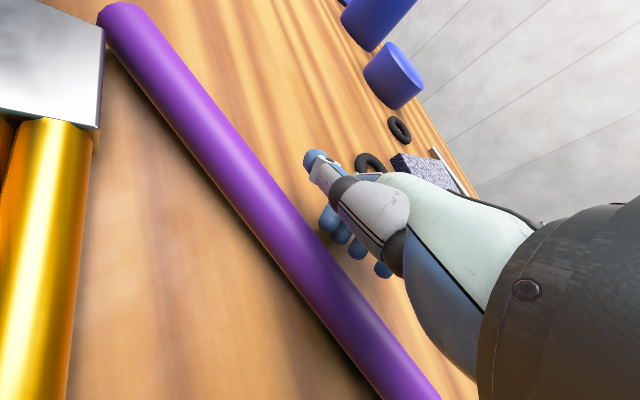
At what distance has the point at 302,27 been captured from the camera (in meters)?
0.341

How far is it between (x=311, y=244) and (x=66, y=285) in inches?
3.59

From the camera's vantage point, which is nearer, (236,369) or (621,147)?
(236,369)

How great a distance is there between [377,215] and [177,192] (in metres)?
0.103

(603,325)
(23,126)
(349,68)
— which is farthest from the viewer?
(349,68)

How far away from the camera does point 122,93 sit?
0.417 ft

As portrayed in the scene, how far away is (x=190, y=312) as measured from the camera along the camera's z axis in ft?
0.332

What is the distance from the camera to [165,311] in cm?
9.6

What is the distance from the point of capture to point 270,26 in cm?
27.7

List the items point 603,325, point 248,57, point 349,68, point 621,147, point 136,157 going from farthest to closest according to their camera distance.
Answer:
point 621,147
point 349,68
point 248,57
point 136,157
point 603,325

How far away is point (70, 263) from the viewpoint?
7.4cm

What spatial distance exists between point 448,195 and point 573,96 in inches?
57.66

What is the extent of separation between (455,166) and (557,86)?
983 mm

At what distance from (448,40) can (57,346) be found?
5.815 ft

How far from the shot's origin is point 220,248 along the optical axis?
0.122 metres

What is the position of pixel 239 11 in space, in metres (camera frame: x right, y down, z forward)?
(-0.086, -0.202, 0.248)

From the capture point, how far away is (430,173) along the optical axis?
342mm

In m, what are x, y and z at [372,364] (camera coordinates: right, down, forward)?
(0.028, 0.087, 0.123)

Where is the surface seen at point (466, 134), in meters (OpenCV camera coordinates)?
(0.813, -0.363, 1.286)

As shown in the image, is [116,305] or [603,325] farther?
[116,305]

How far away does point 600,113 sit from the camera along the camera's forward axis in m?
0.949

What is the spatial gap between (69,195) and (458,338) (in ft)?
0.410
